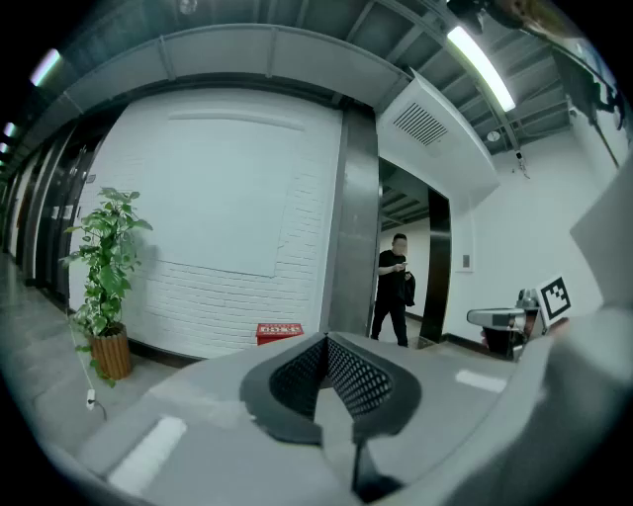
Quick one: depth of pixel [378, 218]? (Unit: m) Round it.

It's 1.30 m away.

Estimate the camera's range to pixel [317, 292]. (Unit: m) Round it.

Depth: 1.32 m.

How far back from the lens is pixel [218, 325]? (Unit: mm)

Pixel [218, 325] sits about 1074 mm away.

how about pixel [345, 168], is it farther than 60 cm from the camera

yes

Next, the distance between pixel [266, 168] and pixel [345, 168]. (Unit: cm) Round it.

Around 74 cm.

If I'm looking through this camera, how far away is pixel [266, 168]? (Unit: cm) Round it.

Estimated at 125 cm.

